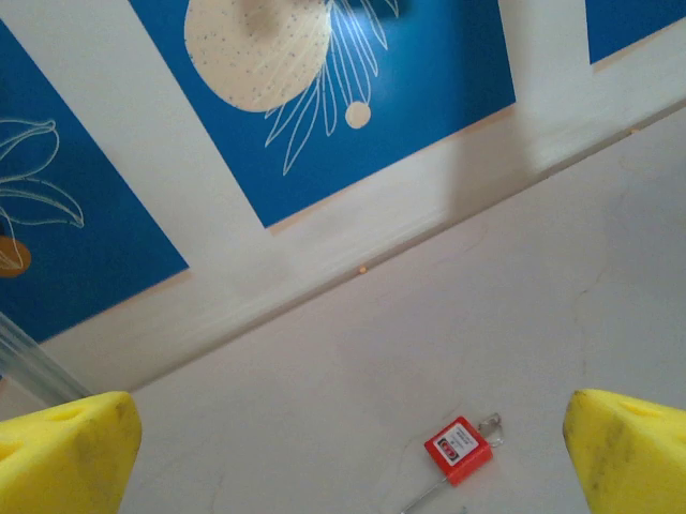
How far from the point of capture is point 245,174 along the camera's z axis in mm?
571

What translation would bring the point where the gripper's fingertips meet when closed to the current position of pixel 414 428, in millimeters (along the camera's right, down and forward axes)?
(68, 137, 323)

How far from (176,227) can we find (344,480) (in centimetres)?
38.7

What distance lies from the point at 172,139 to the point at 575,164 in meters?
0.595

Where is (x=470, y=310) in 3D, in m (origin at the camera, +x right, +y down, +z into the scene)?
(0.153, 0.065, 0.510)

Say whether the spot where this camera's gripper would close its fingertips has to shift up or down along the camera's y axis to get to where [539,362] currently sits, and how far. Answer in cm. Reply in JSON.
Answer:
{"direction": "down", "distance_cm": 7.1}

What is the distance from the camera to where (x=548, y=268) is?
513 millimetres

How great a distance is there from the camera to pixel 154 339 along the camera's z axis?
0.648 m

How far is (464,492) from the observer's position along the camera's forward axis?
352mm

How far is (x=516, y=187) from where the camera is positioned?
2.230 feet

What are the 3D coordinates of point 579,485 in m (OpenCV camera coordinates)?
(0.183, 0.178, 0.323)

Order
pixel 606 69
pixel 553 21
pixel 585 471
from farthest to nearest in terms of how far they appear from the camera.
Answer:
1. pixel 606 69
2. pixel 553 21
3. pixel 585 471

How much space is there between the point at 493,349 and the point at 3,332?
2.099 feet

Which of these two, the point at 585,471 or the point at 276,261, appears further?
the point at 276,261

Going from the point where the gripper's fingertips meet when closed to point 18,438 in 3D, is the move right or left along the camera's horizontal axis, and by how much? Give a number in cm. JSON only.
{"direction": "left", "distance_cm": 5.7}

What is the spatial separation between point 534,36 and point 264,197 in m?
0.438

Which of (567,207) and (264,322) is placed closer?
(567,207)

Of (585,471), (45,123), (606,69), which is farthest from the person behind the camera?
(606,69)

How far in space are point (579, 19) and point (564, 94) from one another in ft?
0.326

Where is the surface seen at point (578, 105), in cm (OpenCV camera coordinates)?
(36.2, -23.3, 64.5)

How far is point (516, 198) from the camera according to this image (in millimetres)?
650

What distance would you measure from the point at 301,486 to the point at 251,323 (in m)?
0.305

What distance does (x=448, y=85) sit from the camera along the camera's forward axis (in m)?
0.584

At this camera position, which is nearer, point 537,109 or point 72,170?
point 72,170

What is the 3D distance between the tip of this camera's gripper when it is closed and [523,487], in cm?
32.2

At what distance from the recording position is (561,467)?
1.109 feet

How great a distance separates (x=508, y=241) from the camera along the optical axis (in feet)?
1.906
